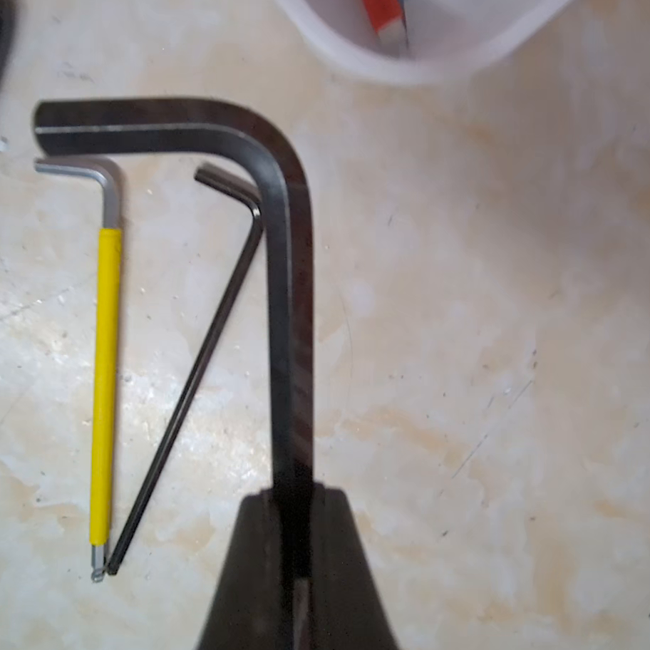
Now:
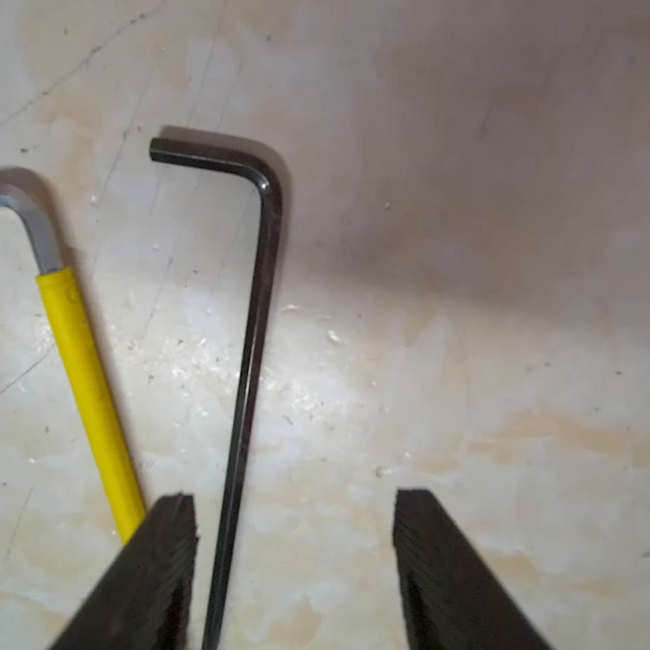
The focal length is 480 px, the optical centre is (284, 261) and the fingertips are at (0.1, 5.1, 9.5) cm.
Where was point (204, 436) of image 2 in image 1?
[172, 367]
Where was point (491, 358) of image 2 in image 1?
[368, 364]
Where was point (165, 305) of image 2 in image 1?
[173, 271]
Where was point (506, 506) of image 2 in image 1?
[359, 472]
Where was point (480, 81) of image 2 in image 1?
[393, 194]
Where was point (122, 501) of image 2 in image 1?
[103, 399]
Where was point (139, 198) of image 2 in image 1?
[178, 200]
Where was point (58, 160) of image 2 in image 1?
[135, 162]
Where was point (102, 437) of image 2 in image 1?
[105, 348]
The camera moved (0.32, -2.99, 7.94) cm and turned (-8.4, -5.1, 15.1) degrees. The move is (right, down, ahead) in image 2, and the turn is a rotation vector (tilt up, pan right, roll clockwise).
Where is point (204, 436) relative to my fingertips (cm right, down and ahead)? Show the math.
Same point in image 1: (172, 367)
Lens distortion: small
With the camera's turn undone = (172, 367) rotated by (8.4, 5.1, -15.1) degrees = (239, 314)
Shift in y = 314 − 436 = -122 px
Pixels from centre = 314 − 261 = 53 px
Depth = (focal length × move down − pixels from centre × move ahead) ÷ shift = (480 × (-2.99) − 53 × 7.94) ÷ (-122) = (-1435.2 − 420.82) ÷ (-122) = -1856.02 ÷ (-122) = 15.2 cm
Right of the camera ≈ -2.5 cm
Down from the camera ≈ 5.2 cm
From the fingertips = (right, down, depth) − fingertips = (-2.5, 5.2, 15.2) − (0.1, 5.1, 9.5) = (-2.6, 0.1, 5.7) cm
Would the fingertips close on that exact spot? no
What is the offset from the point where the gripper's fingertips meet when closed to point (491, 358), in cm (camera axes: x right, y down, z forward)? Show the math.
Same point in image 1: (368, 364)
Lens distortion: small
With the camera's turn undone = (368, 364) rotated by (8.4, 5.1, -15.1) degrees = (426, 263)
Shift in y = 263 − 358 = -95 px
Pixels from centre = 263 − 261 = 2 px
Depth = (focal length × move down − pixels from centre × move ahead) ÷ shift = (480 × (-2.99) − 2 × 7.94) ÷ (-95) = (-1435.2 − 15.88) ÷ (-95) = -1451.08 ÷ (-95) = 15.3 cm
Right of the camera ≈ 6.6 cm
Down from the camera ≈ 2.9 cm
From the fingertips = (right, down, depth) − fingertips = (6.6, 2.9, 15.3) − (0.1, 5.1, 9.5) = (6.5, -2.2, 5.8) cm
Would the fingertips close on that exact spot? no
